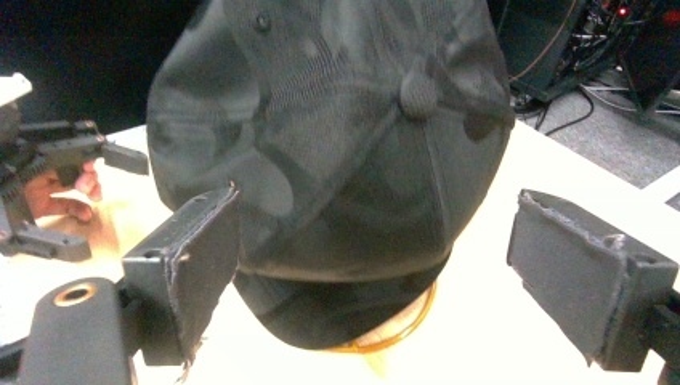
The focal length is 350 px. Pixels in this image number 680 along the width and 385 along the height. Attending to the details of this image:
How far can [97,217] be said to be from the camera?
373 mm

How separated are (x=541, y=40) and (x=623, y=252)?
1.60 m

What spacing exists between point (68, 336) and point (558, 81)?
1887 millimetres

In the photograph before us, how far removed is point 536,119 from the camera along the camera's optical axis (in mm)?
1536

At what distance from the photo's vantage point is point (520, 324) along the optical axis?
28.8cm

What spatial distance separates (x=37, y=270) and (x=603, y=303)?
0.43m

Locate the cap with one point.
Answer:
[335, 145]

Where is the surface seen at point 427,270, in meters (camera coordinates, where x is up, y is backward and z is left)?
(-0.062, -0.276, -0.070)

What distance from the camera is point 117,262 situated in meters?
0.33

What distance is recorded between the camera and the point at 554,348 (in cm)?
27.4

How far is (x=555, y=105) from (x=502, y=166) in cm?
149.5

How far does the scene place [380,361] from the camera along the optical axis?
10.58 inches

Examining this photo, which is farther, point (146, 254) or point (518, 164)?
point (518, 164)

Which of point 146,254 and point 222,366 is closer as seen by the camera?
point 146,254

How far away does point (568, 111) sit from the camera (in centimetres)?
158.7

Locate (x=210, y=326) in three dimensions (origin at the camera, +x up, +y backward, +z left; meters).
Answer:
(-0.112, -0.289, 0.107)

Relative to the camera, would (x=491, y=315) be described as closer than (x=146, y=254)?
No

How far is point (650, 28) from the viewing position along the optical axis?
4.914 ft
